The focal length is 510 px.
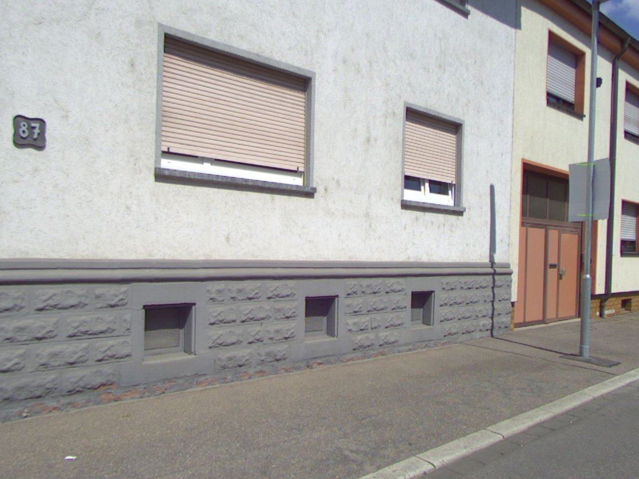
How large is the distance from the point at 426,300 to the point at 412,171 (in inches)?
75.8

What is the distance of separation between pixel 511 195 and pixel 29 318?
820 centimetres

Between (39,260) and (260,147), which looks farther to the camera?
(260,147)

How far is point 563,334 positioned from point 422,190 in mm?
3892

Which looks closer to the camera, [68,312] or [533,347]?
[68,312]

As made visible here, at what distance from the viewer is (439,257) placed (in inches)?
320

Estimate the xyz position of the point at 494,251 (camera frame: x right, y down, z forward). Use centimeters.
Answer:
(305, 20, 928)

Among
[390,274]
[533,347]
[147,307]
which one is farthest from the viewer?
[533,347]

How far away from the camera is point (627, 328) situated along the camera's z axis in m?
10.8

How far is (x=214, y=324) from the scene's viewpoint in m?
5.26

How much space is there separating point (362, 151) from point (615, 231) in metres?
8.59

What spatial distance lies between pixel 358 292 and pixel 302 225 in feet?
4.04

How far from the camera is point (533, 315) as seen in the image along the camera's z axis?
10.9 metres

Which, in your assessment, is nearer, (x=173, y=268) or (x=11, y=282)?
(x=11, y=282)

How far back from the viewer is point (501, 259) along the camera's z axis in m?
9.36

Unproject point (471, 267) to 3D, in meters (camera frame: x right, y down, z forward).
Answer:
(2.46, 0.44, 8.57)

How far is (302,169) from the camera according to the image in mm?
6464

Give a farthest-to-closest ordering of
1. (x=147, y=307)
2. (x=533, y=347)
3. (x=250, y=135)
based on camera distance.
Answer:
1. (x=533, y=347)
2. (x=250, y=135)
3. (x=147, y=307)

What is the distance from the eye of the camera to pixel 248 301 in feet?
18.2

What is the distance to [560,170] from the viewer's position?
11.3 m

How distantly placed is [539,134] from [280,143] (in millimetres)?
6259

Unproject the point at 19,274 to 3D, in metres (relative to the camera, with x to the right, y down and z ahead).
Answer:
(-2.46, 0.28, 3.99)

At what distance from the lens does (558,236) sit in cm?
1163
